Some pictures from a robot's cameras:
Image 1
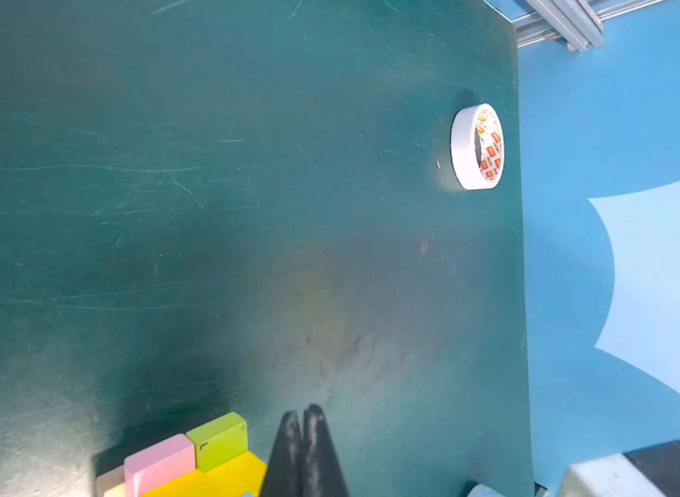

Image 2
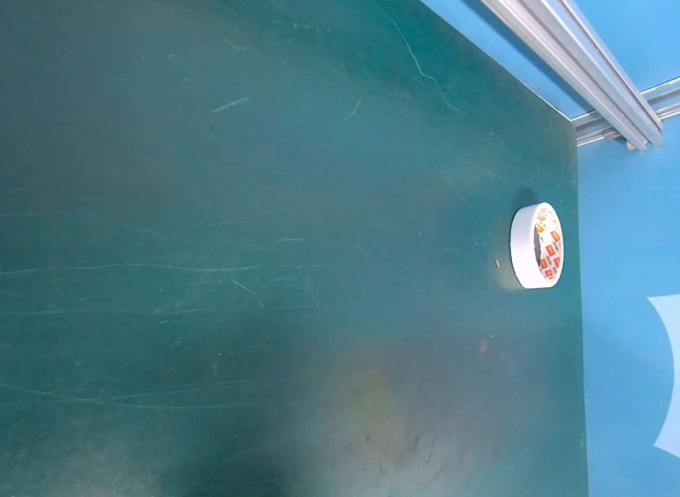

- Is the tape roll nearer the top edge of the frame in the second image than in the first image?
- No.
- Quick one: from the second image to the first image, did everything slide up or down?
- Up.
